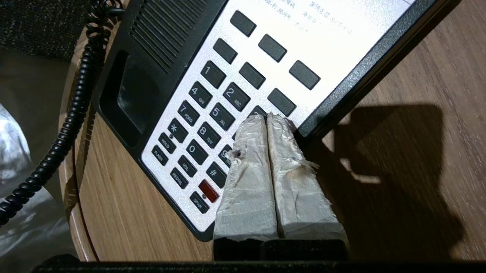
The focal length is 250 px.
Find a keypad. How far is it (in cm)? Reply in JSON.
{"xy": [220, 114], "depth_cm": 15.8}
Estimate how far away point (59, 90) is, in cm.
42.7
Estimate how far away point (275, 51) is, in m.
0.14
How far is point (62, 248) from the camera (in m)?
0.54
